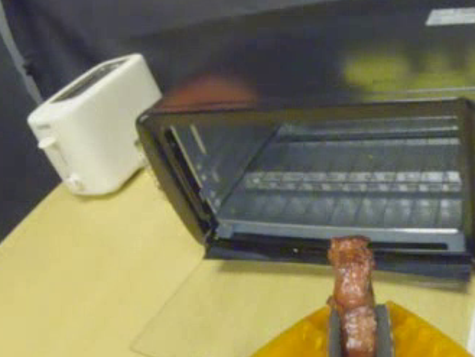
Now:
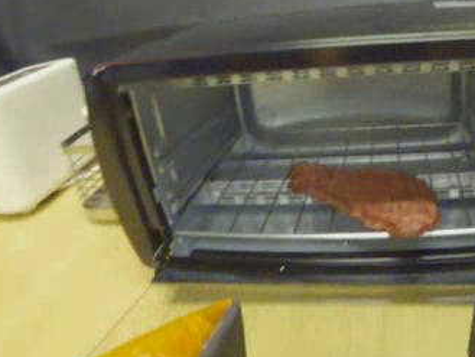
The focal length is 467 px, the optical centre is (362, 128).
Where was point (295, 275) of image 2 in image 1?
[305, 256]
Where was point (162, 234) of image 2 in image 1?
[209, 223]
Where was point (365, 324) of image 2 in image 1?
hidden
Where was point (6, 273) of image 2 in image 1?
[98, 248]
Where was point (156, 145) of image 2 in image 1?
[198, 160]
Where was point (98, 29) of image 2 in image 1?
[162, 23]
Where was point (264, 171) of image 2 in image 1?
[292, 163]
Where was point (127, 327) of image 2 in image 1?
[186, 291]
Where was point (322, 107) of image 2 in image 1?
hidden
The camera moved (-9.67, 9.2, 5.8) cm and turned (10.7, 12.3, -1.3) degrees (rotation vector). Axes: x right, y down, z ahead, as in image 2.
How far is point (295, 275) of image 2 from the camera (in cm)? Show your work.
Same point in image 1: (305, 256)
Lens distortion: too large to triangulate
Depth ≈ 30.6 cm
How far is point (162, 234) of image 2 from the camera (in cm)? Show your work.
Same point in image 1: (209, 223)
Lens distortion: too large to triangulate
Depth ≈ 31.2 cm
